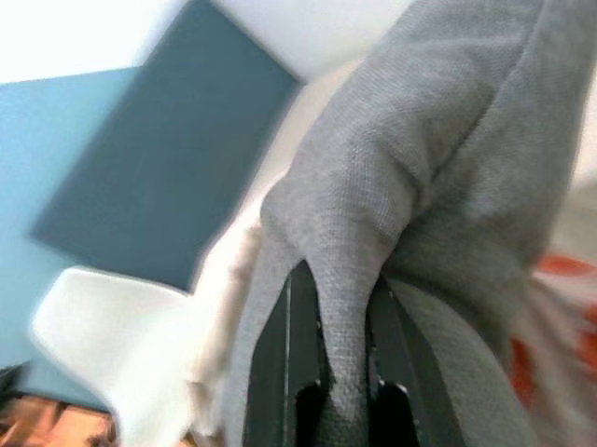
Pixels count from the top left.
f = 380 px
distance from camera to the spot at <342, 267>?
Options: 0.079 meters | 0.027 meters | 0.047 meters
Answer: 0.079 meters
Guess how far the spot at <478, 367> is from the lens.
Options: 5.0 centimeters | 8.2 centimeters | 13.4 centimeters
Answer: 8.2 centimeters
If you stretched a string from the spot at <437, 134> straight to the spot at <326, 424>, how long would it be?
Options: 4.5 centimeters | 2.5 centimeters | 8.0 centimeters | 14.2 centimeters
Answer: 8.0 centimeters
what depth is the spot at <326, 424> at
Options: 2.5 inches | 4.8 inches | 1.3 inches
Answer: 2.5 inches
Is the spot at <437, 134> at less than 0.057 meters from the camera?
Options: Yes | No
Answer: No
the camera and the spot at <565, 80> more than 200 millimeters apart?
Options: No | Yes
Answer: No
